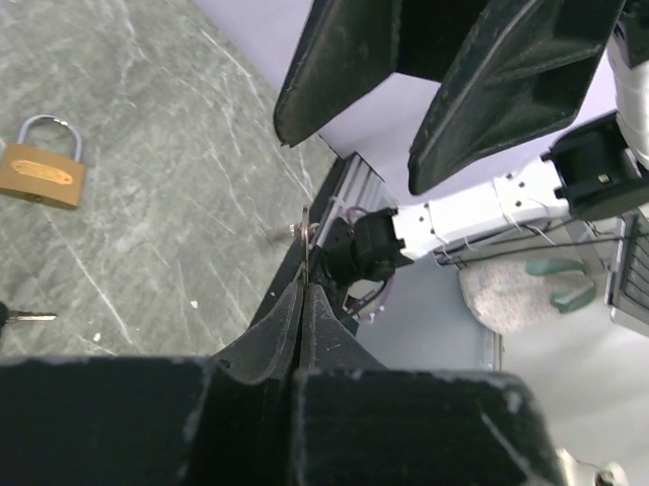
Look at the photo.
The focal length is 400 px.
Figure out whether pixel [173, 185] or pixel [267, 32] is nearer the camera.
Answer:
pixel [173, 185]
Which is closer: pixel [80, 62], pixel [305, 46]?
Answer:
pixel [305, 46]
Can you see whether pixel [362, 90] or pixel [53, 242] is farther from the camera?
Answer:
pixel [53, 242]
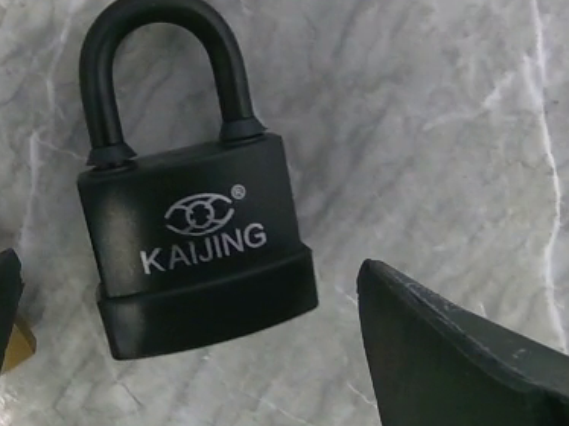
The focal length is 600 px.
Figure out whether pixel [539, 289] or pixel [291, 105] is nearer the camera.
Answer:
pixel [291, 105]
Which is closer: pixel [356, 270], pixel [247, 31]?
Answer:
pixel [247, 31]
Can you see whether pixel [343, 288] or pixel [19, 279] is farther from the camera?
Answer:
pixel [343, 288]
